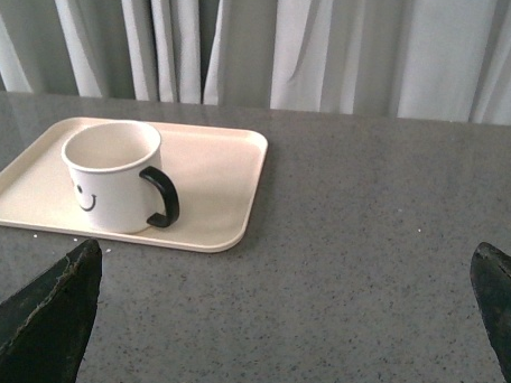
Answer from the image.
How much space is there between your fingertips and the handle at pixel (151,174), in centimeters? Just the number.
33.2
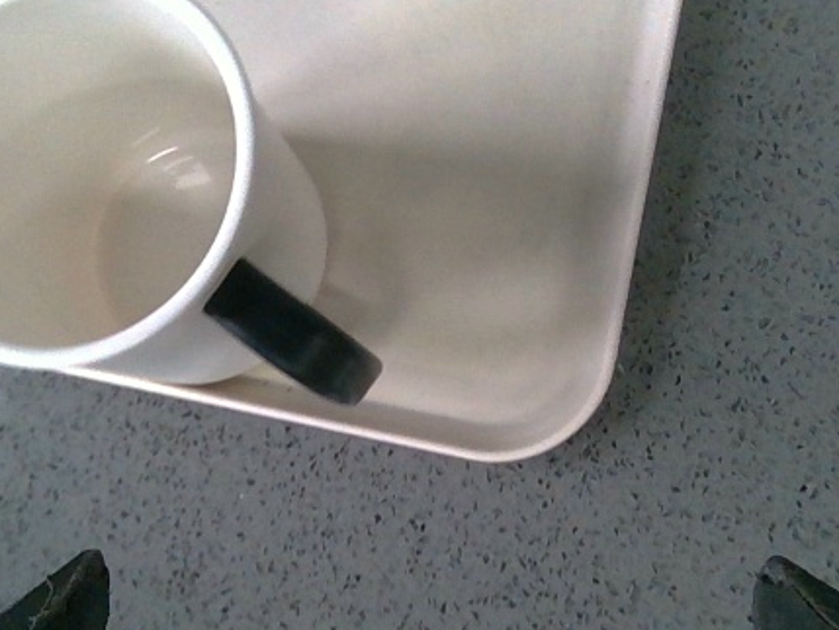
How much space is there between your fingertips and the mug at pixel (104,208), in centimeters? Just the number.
21.1
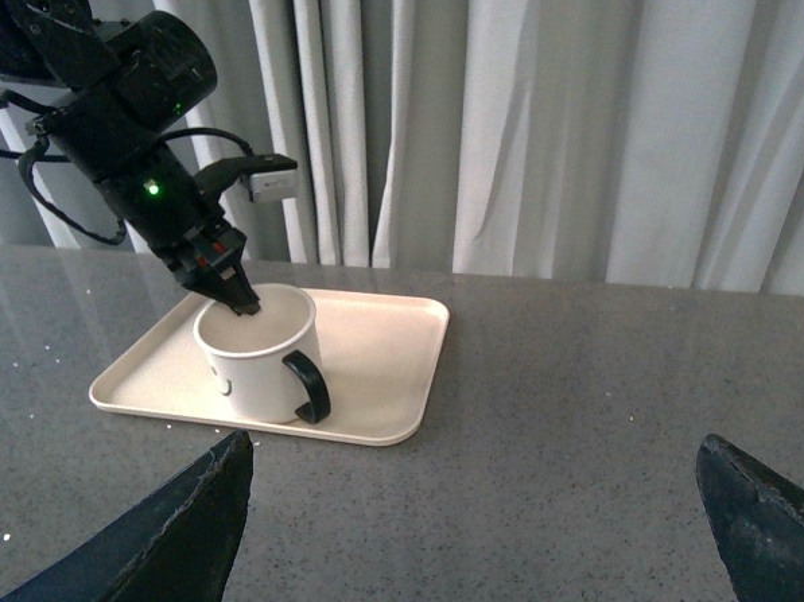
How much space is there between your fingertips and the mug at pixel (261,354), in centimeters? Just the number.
32.8
